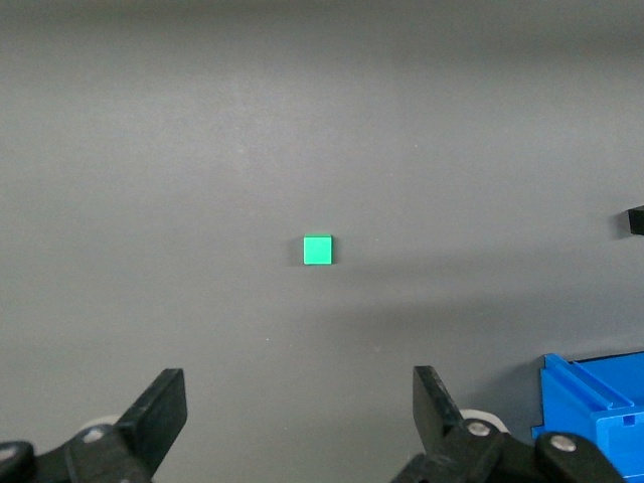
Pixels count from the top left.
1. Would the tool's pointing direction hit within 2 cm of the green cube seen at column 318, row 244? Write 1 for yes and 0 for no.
0
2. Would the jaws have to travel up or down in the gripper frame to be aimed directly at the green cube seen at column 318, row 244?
up
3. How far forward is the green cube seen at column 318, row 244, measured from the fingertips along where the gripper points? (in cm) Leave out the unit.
35.5
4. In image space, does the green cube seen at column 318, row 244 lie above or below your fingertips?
above
